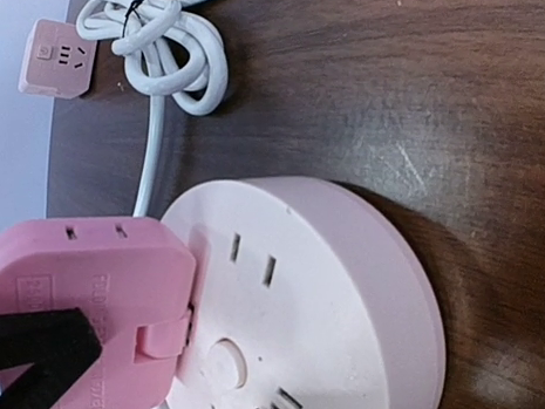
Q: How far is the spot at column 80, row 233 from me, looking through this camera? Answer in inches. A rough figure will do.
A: 3 inches
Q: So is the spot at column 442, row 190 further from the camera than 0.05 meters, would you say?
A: yes
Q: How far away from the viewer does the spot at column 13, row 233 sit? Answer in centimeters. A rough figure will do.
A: 8 centimeters
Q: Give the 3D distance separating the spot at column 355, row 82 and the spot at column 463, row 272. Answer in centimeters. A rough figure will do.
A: 6 centimeters
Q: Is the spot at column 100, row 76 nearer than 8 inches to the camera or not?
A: no
